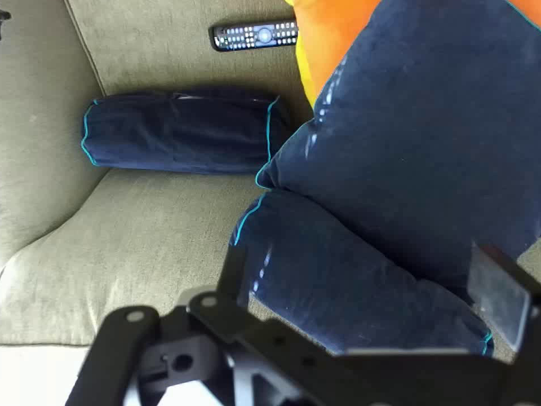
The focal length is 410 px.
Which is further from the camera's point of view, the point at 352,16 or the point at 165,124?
the point at 165,124

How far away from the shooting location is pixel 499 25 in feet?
1.569

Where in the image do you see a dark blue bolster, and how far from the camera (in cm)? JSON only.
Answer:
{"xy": [349, 292], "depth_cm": 57.9}

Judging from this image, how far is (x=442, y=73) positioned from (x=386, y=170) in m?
0.142

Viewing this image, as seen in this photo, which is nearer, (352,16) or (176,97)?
(352,16)

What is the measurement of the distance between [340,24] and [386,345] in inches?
18.09

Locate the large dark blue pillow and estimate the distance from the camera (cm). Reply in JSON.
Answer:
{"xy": [428, 129], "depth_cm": 52.5}

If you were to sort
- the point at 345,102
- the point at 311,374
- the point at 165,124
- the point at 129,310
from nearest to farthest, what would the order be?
the point at 311,374 < the point at 129,310 < the point at 345,102 < the point at 165,124

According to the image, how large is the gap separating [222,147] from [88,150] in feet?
0.933

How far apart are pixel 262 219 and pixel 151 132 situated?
33.3 cm

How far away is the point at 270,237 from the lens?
63.3 cm

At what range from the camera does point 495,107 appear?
49.7 centimetres

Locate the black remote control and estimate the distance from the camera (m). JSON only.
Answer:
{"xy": [255, 35], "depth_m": 0.815}

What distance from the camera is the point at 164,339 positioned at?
0.109 m

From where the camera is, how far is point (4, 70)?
769 mm

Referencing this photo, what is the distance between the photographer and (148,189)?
90.8cm

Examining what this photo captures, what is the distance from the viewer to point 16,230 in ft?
2.861

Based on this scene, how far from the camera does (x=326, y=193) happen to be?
0.637m

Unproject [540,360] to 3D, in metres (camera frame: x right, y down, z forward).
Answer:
(0.055, 0.032, 0.083)

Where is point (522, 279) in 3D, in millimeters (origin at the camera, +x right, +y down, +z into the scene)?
(79, 24, 126)
